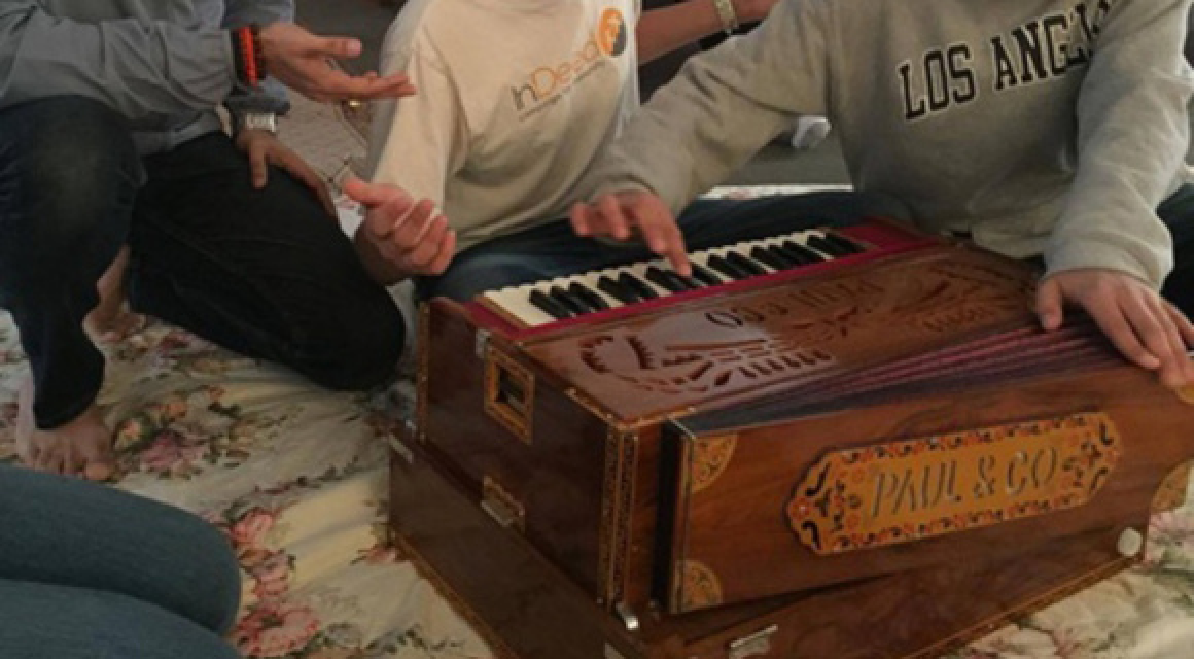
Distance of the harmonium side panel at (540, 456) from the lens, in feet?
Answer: 5.4 feet
